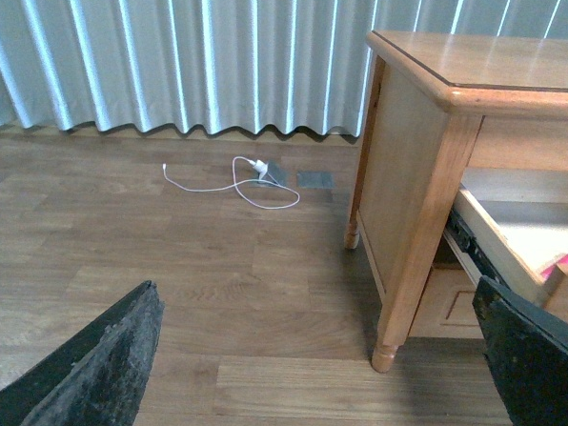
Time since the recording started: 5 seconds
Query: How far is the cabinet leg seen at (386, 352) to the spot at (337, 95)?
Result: 1.087 meters
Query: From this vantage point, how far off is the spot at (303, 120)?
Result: 1.586 meters
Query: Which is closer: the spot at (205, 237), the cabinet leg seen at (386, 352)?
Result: the cabinet leg seen at (386, 352)
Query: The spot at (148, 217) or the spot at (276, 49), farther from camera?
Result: the spot at (276, 49)
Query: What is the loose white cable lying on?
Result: The white cable is lying on the wooden floor.
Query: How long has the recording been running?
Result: 5 seconds
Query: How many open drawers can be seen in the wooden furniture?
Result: One
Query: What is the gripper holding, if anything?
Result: The gripper isn't holding anything.
